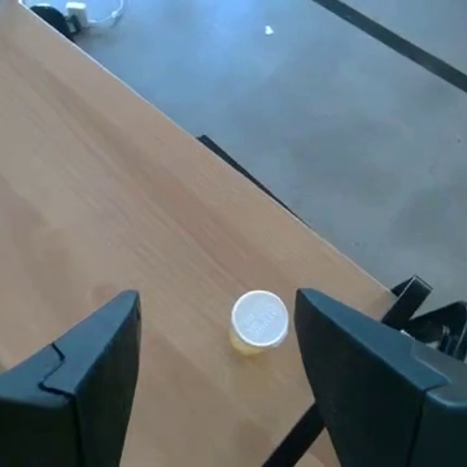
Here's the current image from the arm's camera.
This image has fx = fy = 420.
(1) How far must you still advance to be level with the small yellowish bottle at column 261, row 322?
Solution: around 72mm
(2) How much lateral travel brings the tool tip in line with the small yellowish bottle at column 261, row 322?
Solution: right by 25mm
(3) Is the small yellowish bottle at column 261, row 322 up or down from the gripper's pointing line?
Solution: down
